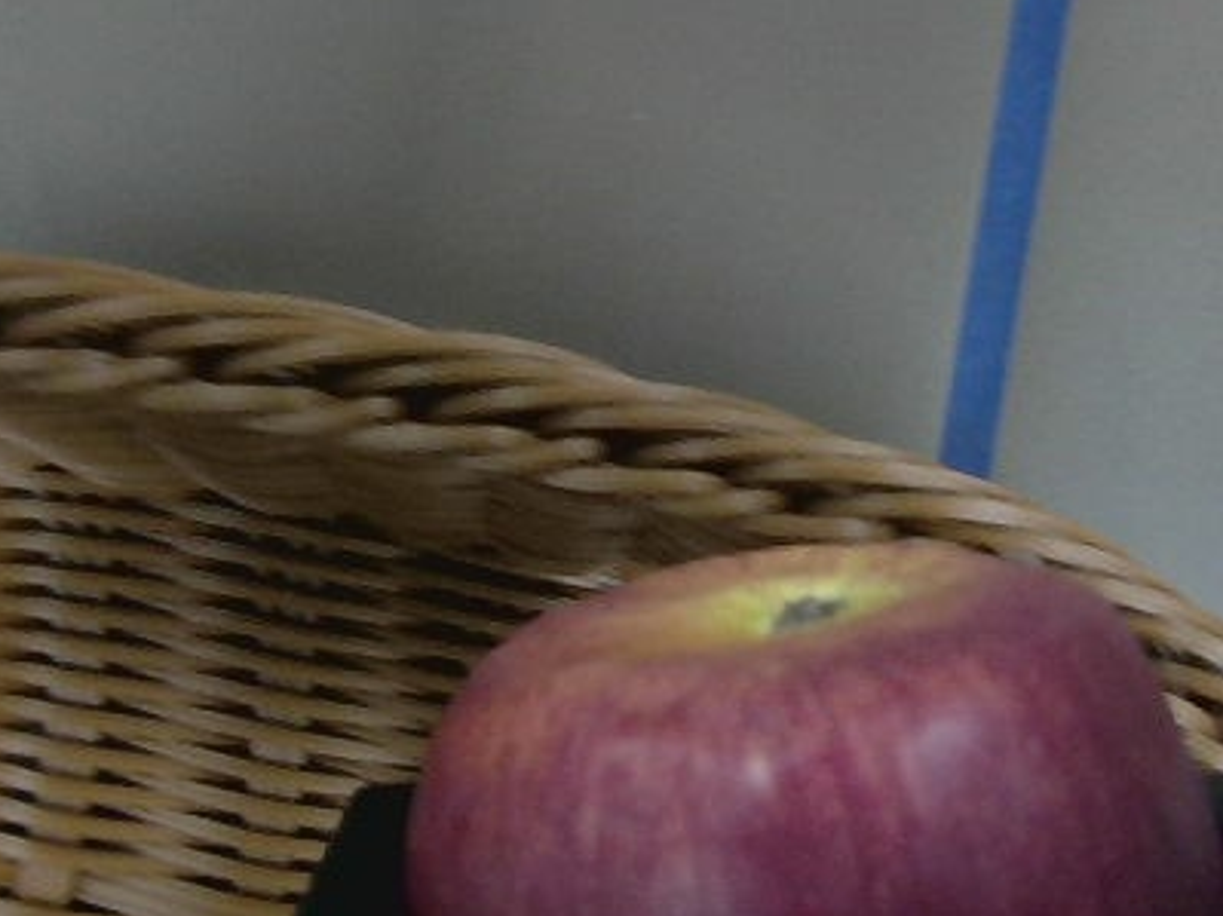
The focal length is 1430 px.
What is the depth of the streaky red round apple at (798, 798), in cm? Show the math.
Physical size ≈ 7.7 cm
Opposite edges: (415, 798), (1206, 798)
Apparent size = 1206 - 415 = 791 px
Depth = focal length × physical size / apparent size = 1430 × 7.7 / 791 = 13.9 cm
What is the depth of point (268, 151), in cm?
24.3
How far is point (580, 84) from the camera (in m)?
0.246
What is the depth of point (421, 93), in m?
0.244
